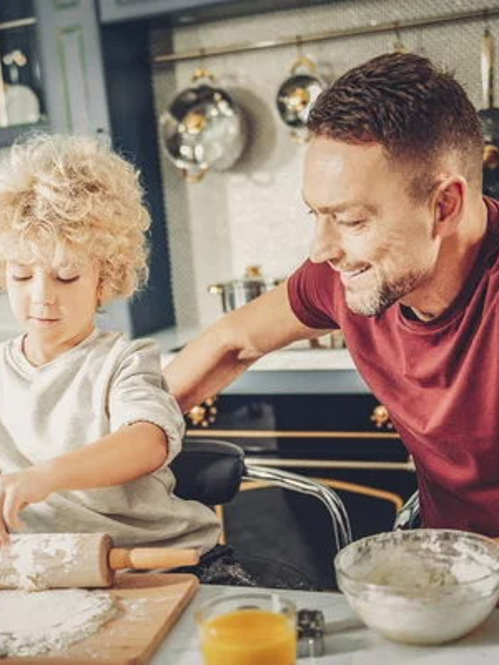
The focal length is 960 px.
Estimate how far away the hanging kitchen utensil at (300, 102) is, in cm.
304.7
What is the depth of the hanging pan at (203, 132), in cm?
314.6
